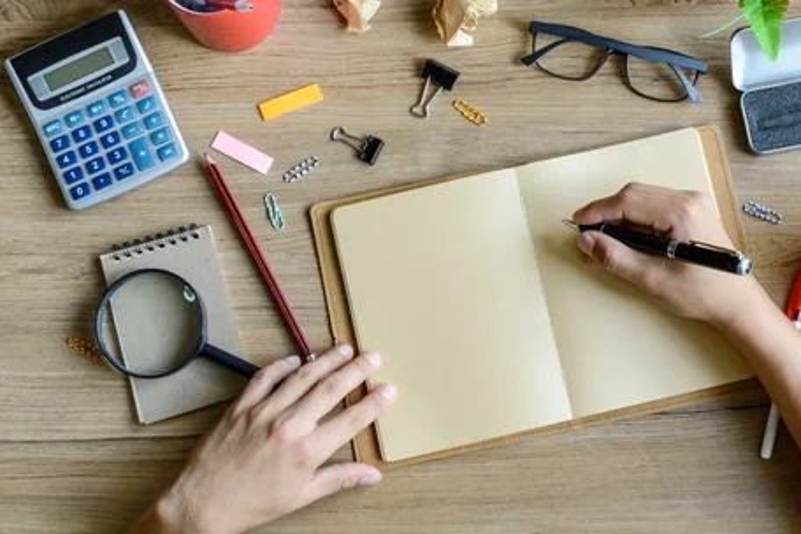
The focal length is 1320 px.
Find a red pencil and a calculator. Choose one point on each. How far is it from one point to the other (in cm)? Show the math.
Red pencil: pixel (259, 257), depth: about 96.8 cm
Calculator: pixel (97, 111), depth: about 96.5 cm
Offset in the image plane: about 15.9 cm
Depth offset = 96.8 - 96.5 = 0.3 cm
Distance = sqrt(offset in the image plane^2 + depth offset^2) = sqrt(15.9^2 + 0.3^2) = 15.9 cm
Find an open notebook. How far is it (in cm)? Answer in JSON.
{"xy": [517, 303], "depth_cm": 96.6}
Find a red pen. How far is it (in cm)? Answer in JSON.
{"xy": [798, 324], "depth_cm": 96.7}
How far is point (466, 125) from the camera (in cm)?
98.9
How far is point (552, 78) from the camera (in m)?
0.995
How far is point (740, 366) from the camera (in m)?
0.964
